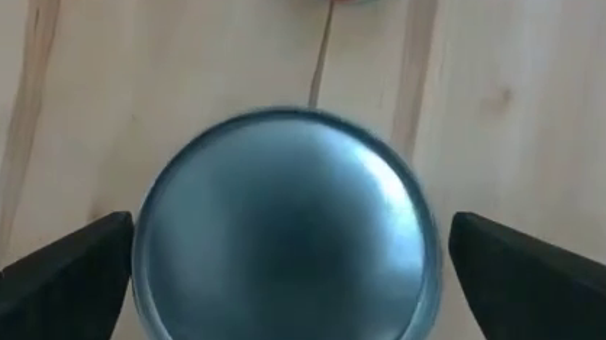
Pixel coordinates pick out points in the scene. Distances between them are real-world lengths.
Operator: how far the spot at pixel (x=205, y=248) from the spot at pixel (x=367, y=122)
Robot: ~117 millimetres
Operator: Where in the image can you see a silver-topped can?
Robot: (x=284, y=277)
